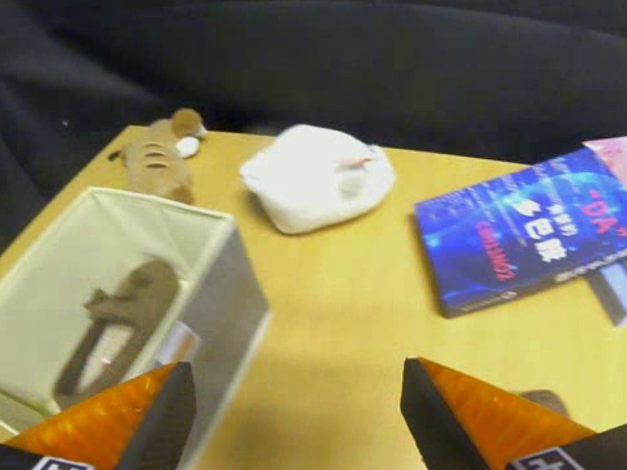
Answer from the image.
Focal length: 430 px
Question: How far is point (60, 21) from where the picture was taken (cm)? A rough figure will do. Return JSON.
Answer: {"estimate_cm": 68}

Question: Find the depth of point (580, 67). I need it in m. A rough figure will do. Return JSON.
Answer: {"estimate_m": 0.54}

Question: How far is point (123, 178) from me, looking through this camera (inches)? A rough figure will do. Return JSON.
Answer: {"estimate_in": 28}

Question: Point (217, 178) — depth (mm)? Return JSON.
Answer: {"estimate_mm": 683}

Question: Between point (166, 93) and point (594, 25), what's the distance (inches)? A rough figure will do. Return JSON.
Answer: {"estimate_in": 32}

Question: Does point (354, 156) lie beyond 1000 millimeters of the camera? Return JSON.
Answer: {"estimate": false}

